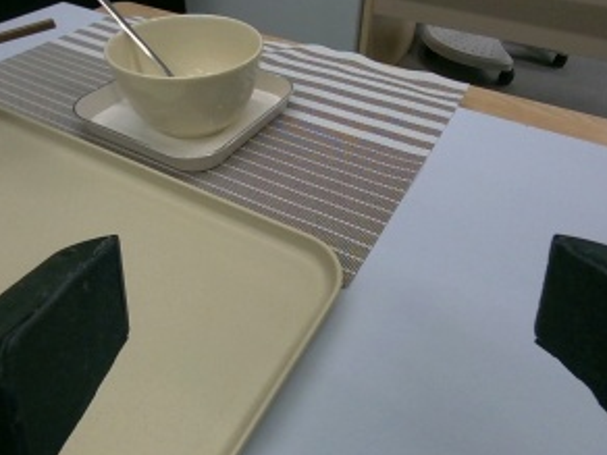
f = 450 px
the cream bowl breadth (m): 0.10
